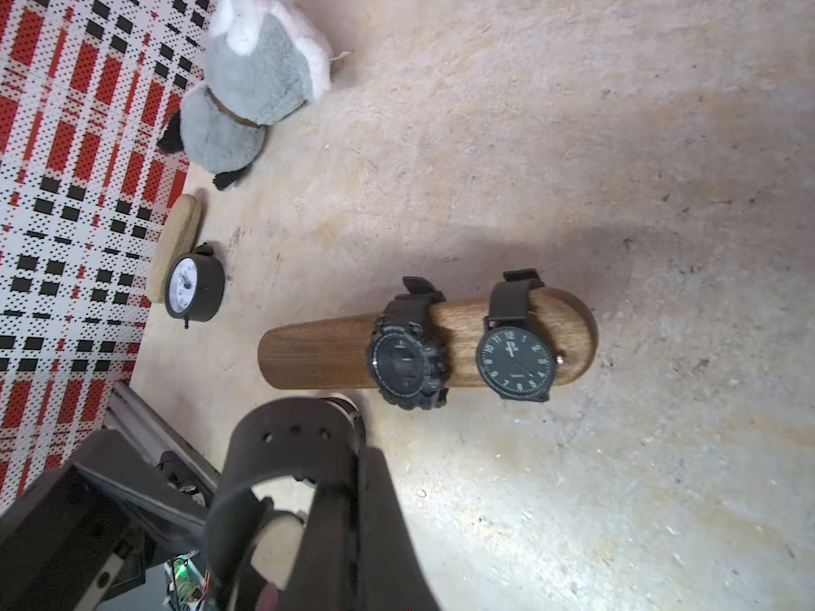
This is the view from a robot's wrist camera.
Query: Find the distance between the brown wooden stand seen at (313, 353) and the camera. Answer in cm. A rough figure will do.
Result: 30 centimeters
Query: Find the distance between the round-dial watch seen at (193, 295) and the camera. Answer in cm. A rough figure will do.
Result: 51 centimeters
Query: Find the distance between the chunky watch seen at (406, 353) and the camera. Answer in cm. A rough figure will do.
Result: 24 centimeters
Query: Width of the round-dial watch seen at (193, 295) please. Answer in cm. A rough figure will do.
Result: 9 centimeters
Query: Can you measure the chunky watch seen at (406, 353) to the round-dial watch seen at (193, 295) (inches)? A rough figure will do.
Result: 14 inches
